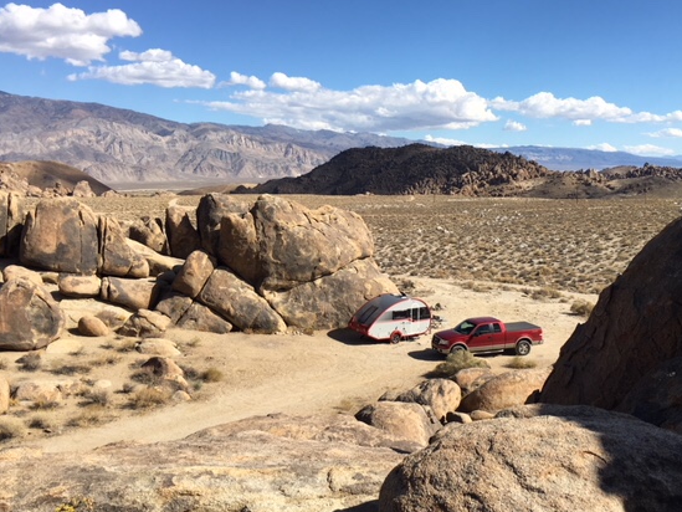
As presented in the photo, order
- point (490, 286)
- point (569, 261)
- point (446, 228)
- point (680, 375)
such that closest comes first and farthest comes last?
1. point (680, 375)
2. point (490, 286)
3. point (569, 261)
4. point (446, 228)

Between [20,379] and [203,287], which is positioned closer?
[20,379]

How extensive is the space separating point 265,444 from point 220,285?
1485 cm

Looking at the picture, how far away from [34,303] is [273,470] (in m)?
14.9

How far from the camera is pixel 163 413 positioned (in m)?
15.5

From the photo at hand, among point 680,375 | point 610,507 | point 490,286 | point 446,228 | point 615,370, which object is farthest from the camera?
point 446,228

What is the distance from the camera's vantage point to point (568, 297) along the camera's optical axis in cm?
2760

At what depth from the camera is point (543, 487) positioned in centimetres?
471

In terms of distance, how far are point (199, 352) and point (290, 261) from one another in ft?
17.6

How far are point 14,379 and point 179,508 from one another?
12.9 meters

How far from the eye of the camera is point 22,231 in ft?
81.5

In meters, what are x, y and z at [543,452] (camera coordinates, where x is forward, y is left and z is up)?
(5.04, -1.82, -1.77)

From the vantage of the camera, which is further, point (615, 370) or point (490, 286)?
point (490, 286)

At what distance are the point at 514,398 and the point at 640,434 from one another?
909cm

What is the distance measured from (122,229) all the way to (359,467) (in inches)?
922

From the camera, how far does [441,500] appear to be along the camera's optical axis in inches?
188

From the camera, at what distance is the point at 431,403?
14.2 metres

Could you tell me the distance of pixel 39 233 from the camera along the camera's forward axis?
23.8m

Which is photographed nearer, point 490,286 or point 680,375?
point 680,375

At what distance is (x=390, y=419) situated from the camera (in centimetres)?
1192

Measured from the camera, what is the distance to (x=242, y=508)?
20.3 feet

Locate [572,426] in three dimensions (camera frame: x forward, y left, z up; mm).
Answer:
(5506, -2270, -1679)

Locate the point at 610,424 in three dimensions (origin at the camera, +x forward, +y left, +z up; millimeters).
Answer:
(5821, -2803, -1751)
